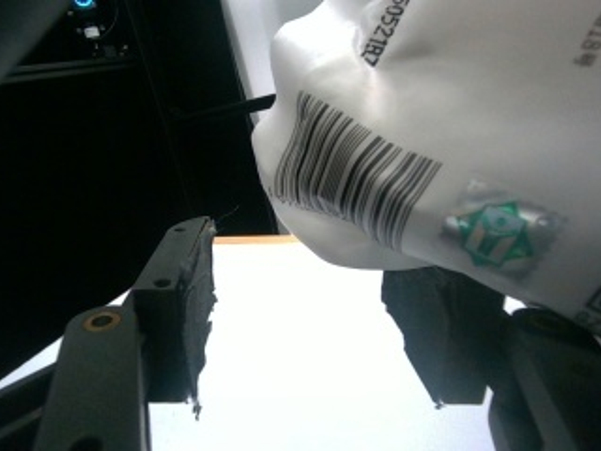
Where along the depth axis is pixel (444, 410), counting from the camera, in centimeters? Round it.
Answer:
Estimated at 24 centimeters.
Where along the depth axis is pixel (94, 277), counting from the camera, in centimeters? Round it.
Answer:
Estimated at 113 centimeters.
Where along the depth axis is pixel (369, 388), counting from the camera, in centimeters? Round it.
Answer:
Estimated at 27 centimeters.
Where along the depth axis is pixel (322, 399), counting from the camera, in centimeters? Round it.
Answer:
Estimated at 27 centimeters.
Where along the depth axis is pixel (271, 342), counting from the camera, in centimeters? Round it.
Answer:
Estimated at 33 centimeters.
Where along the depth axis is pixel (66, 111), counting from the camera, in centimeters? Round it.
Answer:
Estimated at 105 centimeters.
